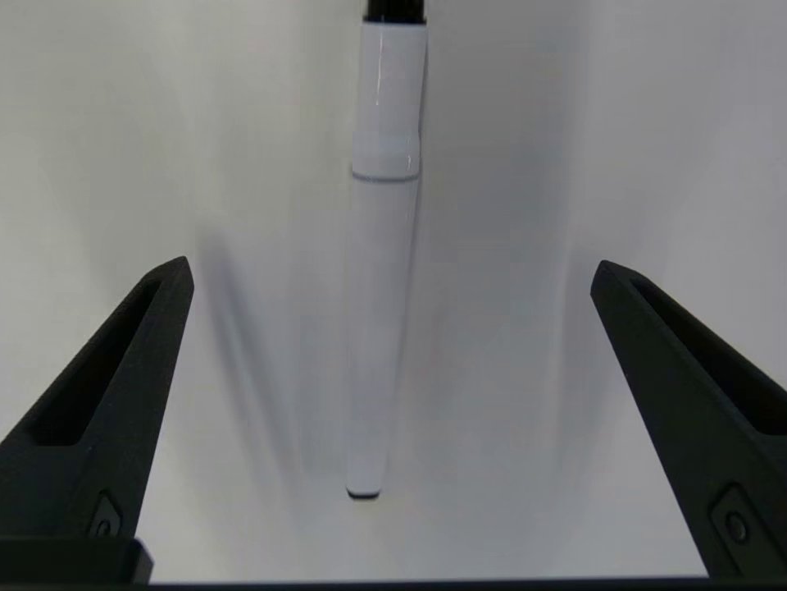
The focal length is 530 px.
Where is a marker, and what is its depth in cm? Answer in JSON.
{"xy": [383, 328], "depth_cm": 16.0}
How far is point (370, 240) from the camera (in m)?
0.145
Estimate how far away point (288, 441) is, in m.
0.193
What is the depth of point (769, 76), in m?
0.123
